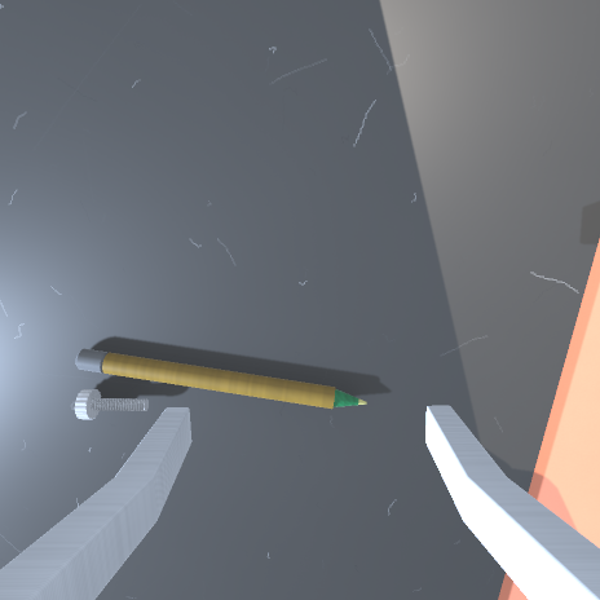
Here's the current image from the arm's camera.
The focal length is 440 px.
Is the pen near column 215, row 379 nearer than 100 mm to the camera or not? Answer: No
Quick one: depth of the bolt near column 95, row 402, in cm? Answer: 18.1 cm
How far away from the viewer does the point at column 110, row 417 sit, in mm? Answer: 191 mm
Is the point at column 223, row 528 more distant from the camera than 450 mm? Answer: No
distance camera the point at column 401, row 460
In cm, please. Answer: 18.6 cm
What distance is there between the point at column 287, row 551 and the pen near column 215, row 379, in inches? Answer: 3.5 in
